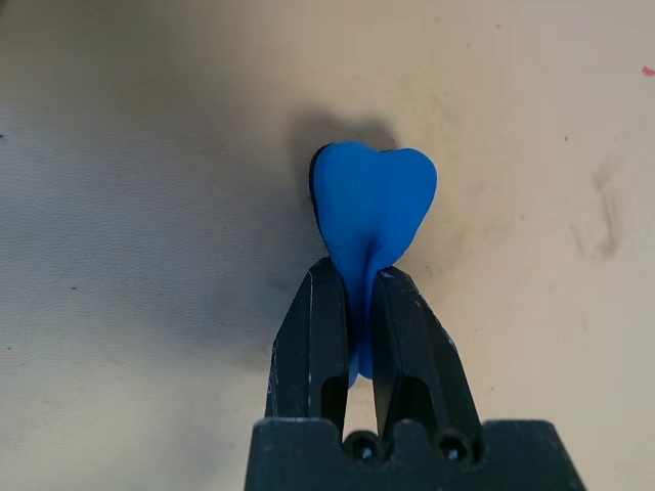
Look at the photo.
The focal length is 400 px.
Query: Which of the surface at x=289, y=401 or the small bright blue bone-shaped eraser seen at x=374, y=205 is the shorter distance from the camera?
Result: the surface at x=289, y=401
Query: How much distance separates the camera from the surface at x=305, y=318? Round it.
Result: 4 inches
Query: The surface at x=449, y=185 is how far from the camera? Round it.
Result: 6 inches
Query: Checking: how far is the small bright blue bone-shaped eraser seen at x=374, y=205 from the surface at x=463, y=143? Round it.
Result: 2 inches
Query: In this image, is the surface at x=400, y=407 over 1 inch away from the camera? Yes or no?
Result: yes
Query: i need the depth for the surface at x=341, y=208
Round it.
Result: 4 inches
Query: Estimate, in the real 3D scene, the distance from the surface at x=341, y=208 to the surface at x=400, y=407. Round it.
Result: 2 inches
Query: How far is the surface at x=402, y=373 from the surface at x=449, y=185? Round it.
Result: 3 inches
